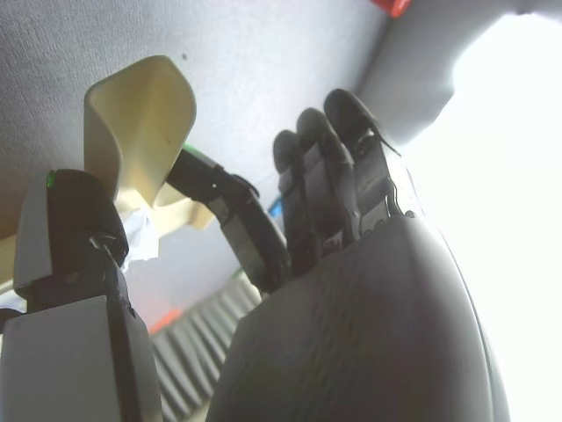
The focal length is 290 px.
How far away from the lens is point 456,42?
27.3 centimetres

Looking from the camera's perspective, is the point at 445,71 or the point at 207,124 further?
the point at 445,71

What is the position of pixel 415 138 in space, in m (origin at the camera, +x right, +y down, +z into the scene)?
(0.146, -0.110, 0.368)

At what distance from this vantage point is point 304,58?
0.778ft

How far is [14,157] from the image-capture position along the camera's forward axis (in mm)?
121

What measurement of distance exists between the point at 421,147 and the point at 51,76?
1.200ft

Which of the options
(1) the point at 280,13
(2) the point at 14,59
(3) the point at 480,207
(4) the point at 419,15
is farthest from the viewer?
(3) the point at 480,207

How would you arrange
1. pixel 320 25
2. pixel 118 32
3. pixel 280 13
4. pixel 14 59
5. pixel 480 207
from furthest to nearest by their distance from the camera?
pixel 480 207, pixel 320 25, pixel 280 13, pixel 118 32, pixel 14 59

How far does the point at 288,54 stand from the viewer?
8.54 inches

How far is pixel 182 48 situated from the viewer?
147mm

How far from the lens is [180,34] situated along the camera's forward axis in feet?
0.463

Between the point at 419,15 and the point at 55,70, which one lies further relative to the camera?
the point at 419,15

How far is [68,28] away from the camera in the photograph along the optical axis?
104 mm

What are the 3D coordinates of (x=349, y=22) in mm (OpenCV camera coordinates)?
(42, -173, 245)

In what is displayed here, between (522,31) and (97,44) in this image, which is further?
(522,31)

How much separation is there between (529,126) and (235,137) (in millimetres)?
283

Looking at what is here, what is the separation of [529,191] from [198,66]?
0.361m

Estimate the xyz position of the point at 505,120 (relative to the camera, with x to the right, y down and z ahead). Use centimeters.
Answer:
(20.8, -10.5, 29.1)

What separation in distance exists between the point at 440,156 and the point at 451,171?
1.02 inches

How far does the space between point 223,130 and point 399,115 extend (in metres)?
0.237

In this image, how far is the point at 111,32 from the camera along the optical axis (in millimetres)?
116

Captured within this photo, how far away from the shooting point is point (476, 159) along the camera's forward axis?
34.0cm
